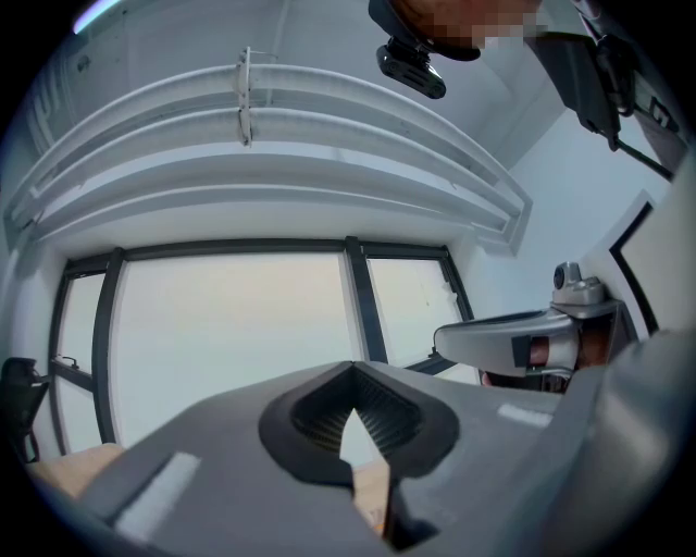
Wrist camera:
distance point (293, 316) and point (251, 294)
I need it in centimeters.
About 24.5 cm.

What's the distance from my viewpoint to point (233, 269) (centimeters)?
Maybe 79.0 cm.

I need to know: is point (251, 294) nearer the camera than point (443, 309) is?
Yes

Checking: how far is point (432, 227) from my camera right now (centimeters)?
102.6 cm from the camera.

